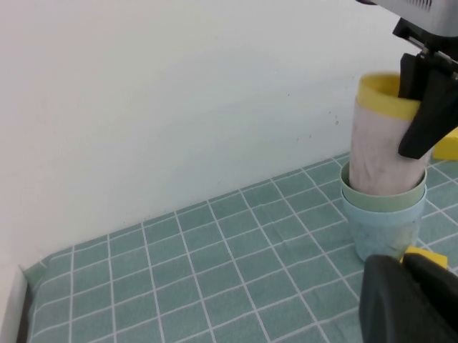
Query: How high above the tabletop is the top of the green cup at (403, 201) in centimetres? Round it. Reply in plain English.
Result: Its top is 10 cm up.
